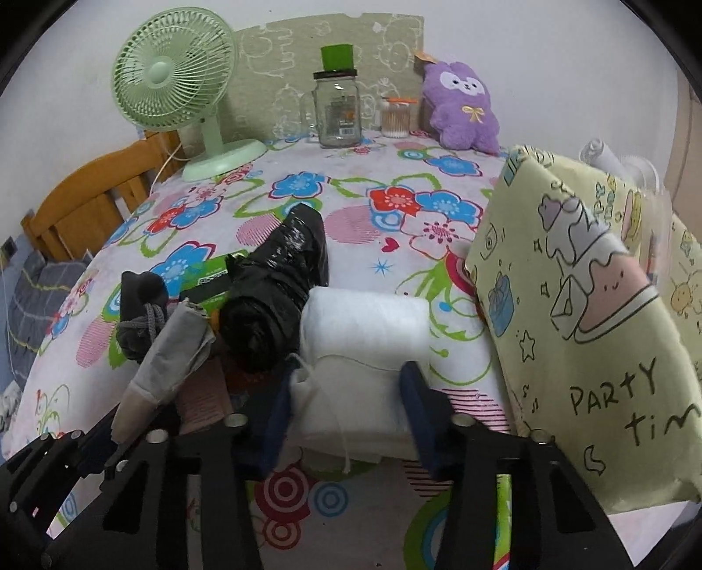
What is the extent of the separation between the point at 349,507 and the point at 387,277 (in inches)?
5.61

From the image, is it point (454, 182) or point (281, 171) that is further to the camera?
point (281, 171)

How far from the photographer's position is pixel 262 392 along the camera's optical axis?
3.68 inches

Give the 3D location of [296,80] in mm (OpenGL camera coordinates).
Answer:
(-106, 447, -407)

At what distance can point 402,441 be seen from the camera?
0.327 feet

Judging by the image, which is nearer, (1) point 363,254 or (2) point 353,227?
(1) point 363,254

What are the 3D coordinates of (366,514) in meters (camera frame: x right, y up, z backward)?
(0.008, -0.093, -0.090)

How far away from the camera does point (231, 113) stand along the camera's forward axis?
44.1cm

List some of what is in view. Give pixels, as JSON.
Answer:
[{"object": "yellow party bag", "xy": [584, 307]}]

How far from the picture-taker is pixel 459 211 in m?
0.240

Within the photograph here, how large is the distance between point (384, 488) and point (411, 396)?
0.047 m

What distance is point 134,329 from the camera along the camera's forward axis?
120 mm

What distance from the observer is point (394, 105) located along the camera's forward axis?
0.384 m

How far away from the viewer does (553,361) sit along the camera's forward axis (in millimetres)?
76

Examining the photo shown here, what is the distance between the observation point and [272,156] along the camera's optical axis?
0.408 m

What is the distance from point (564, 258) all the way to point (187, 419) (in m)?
0.181

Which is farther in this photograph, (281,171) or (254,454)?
(281,171)

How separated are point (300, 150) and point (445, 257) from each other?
0.352m
